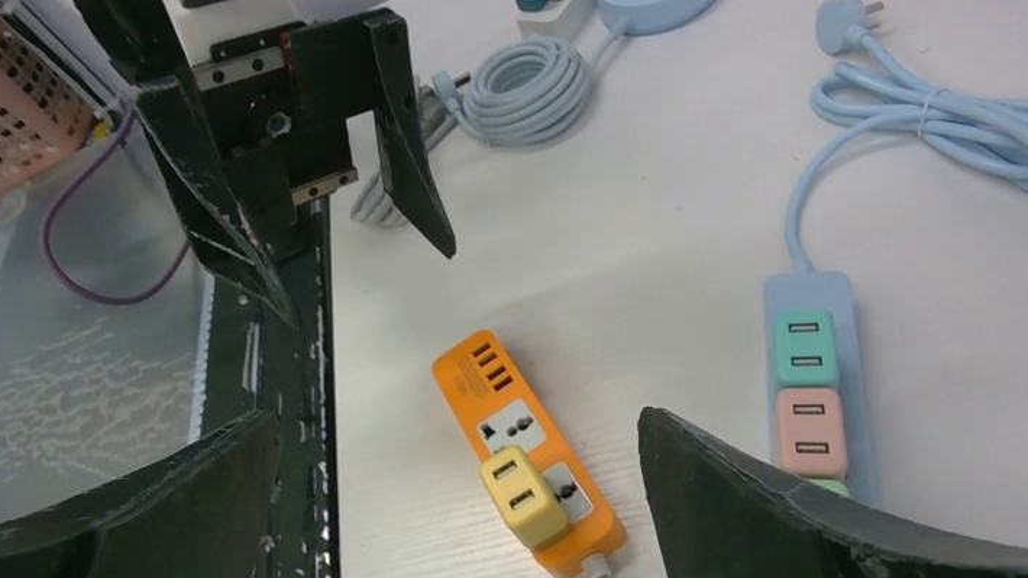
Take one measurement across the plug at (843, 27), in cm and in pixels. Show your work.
True size ≈ 3.8 cm
Endpoints: (815, 27), (869, 27)
Apparent size = 869 - 815 = 54 px
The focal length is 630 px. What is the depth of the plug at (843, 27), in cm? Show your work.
Depth = focal length · true size / apparent size = 630 · 3.8 / 54 = 44.3 cm
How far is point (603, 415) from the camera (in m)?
0.387
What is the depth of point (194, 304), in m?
0.592
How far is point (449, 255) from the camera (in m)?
0.343
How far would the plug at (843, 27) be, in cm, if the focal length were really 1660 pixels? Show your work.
Depth = focal length · true size / apparent size = 1660 · 3.8 / 54 = 116.8 cm
